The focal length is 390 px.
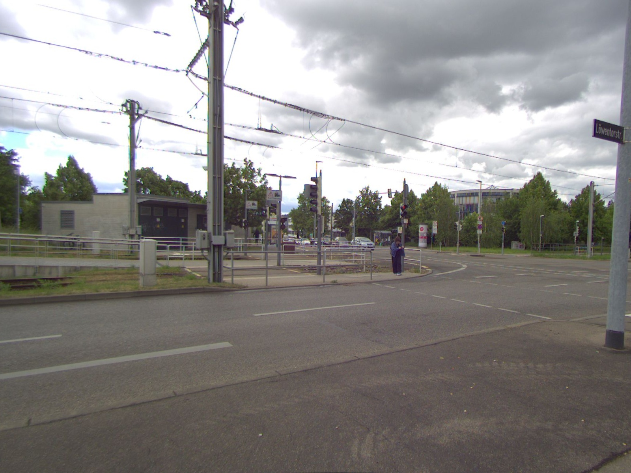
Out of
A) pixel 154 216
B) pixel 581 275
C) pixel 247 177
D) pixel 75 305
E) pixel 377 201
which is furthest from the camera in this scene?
pixel 377 201

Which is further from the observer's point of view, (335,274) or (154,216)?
(154,216)

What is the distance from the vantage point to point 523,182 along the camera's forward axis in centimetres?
6553

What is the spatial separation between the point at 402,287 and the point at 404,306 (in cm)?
315

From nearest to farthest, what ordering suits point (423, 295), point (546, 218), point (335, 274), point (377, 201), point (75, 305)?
point (75, 305) < point (423, 295) < point (335, 274) < point (546, 218) < point (377, 201)

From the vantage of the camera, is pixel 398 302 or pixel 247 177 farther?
pixel 247 177

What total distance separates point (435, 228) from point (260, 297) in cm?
5644

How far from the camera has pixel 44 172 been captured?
4212 centimetres

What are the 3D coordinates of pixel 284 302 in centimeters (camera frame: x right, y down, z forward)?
(-67, 138, 846)

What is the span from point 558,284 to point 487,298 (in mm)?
4994

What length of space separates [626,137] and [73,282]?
12601 millimetres

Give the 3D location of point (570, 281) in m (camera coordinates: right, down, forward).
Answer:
(9.03, 1.54, 13.24)

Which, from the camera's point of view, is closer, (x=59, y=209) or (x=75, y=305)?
(x=75, y=305)

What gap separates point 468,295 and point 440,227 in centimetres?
5339

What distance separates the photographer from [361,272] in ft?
48.9

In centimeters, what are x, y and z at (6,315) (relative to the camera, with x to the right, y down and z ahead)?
(-527, 130, 697)

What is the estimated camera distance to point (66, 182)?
136 feet

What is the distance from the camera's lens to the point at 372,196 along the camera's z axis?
7708 centimetres

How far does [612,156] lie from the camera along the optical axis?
4699 millimetres

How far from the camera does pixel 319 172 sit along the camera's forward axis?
1520 cm

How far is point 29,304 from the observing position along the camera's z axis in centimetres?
806

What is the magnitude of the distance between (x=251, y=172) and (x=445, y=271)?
22.7 m

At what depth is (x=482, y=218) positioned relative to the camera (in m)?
55.0
